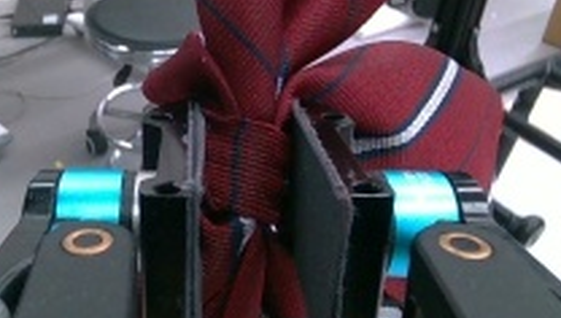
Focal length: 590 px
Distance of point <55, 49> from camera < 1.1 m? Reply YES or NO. NO.
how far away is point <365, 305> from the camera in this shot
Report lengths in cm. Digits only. 8.1
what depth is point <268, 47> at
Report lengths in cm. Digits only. 9.6
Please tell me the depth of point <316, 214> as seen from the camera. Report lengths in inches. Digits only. 3.3
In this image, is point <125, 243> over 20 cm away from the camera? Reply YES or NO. NO.
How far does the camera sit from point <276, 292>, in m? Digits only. 0.100
